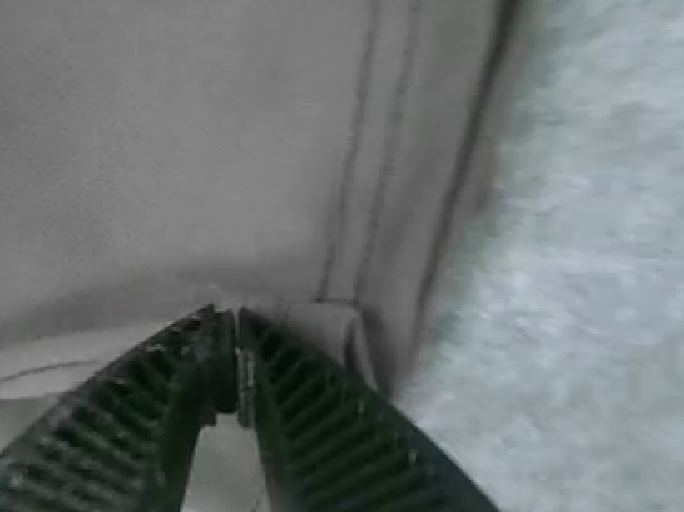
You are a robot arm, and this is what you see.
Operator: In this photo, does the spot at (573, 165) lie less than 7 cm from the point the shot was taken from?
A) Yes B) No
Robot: B) No
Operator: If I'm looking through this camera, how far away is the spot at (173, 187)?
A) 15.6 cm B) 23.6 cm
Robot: A) 15.6 cm
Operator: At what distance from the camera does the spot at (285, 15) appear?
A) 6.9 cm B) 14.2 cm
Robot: B) 14.2 cm
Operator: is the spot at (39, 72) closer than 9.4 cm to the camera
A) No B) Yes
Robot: A) No
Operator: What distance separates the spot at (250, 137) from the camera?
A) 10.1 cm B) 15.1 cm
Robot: B) 15.1 cm
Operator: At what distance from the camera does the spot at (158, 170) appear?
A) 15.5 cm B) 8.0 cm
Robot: A) 15.5 cm
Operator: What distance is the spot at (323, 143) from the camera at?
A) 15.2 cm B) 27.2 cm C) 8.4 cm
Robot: A) 15.2 cm
